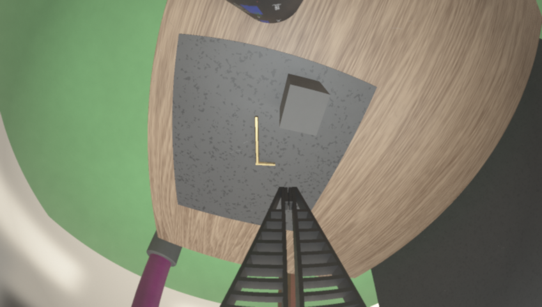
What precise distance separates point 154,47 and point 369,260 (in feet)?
3.722

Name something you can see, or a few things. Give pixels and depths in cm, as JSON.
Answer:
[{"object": "hex key", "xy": [257, 144], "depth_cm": 21.5}, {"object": "block", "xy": [303, 105], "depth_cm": 14.4}]

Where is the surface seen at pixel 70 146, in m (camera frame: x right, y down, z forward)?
(-1.753, -0.059, 1.048)

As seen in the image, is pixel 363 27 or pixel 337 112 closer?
pixel 363 27

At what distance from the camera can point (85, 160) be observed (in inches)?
43.93

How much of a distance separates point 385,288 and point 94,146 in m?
1.838

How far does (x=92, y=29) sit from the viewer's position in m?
0.584

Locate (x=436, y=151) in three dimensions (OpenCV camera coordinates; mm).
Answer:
(244, -3, 213)

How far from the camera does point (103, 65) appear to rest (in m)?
0.714

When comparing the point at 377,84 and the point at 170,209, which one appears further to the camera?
the point at 170,209

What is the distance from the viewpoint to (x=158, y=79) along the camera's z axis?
18.1 centimetres

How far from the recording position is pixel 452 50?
134 millimetres

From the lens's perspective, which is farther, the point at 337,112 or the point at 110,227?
the point at 110,227

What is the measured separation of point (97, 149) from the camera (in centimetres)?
104.1

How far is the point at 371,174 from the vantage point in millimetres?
240

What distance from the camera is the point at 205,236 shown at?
34.8 cm

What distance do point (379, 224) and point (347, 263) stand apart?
17.0cm

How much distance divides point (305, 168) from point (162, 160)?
0.196 metres
